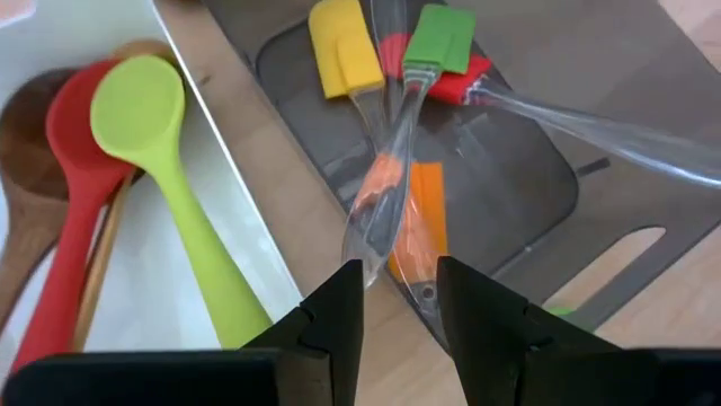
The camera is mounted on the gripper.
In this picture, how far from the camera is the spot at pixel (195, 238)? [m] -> ~0.116 meters
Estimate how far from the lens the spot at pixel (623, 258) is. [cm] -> ~19.7 centimeters
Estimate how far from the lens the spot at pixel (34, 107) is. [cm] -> ~15.3 centimeters
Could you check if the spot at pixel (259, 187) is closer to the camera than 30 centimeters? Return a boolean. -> true
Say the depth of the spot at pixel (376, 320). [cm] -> ~18.0 centimeters
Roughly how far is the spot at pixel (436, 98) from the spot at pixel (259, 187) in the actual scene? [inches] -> ~4.2 inches
